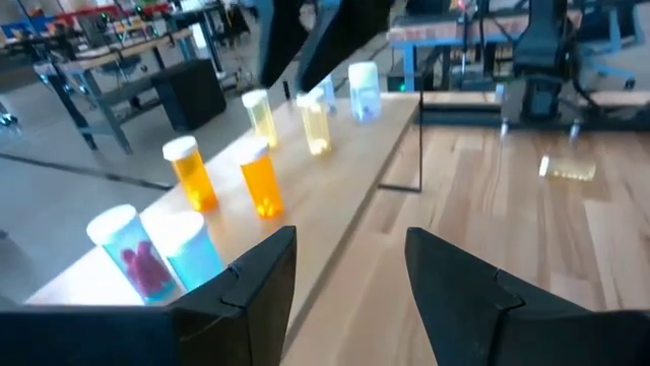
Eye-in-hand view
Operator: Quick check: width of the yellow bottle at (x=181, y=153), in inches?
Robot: Around 0.9 in.
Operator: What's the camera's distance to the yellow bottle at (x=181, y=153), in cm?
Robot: Around 26.6 cm.
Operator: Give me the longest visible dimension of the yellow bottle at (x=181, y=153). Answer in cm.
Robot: Around 6.7 cm.
